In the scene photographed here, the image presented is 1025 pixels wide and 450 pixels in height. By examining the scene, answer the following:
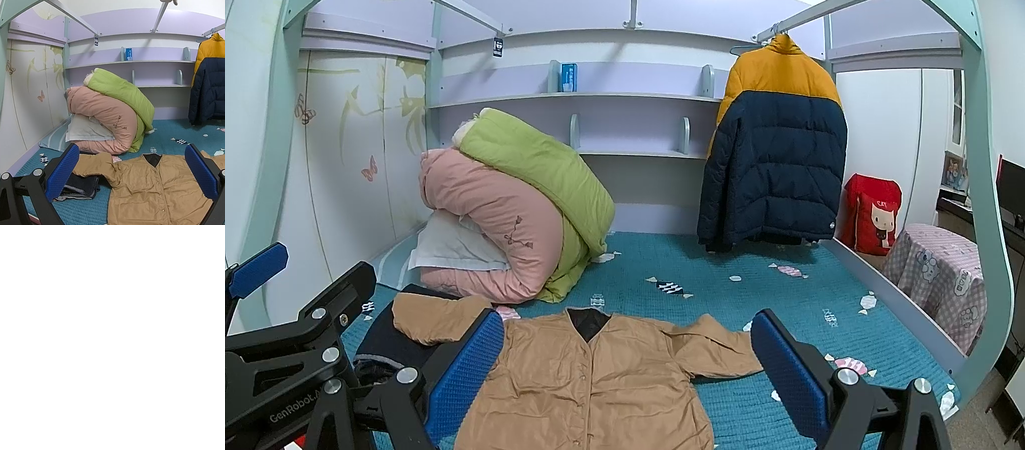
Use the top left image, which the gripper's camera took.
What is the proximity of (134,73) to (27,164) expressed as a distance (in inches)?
46.62

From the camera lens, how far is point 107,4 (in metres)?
1.063

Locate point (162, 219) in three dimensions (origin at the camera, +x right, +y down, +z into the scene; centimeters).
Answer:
(16.6, 40.9, 34.9)

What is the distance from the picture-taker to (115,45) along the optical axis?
1204 mm

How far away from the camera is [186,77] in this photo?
1090mm

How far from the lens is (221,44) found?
707mm

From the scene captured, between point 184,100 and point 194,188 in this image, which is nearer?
point 194,188

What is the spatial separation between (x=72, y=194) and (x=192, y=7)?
182.0cm

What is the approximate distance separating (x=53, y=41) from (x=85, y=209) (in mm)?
1279

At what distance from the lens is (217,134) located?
83.9cm

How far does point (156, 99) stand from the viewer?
4.210 ft

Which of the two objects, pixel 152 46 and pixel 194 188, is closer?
pixel 194 188

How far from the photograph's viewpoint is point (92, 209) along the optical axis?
45.9cm

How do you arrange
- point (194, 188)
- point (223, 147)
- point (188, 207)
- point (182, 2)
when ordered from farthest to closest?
point (182, 2) → point (223, 147) → point (194, 188) → point (188, 207)

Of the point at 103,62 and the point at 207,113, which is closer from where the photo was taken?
the point at 207,113

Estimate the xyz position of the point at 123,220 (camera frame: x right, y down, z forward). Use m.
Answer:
(0.022, 0.413, 0.375)

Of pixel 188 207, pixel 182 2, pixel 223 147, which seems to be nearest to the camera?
pixel 188 207

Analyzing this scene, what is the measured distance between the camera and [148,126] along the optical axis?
949mm

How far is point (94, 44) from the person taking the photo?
1239 millimetres

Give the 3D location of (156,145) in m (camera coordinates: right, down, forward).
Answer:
(0.311, 0.243, 0.891)

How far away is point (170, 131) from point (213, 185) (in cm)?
111.1

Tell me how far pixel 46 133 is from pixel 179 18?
1.664 m

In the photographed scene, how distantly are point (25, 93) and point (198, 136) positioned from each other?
137.0cm
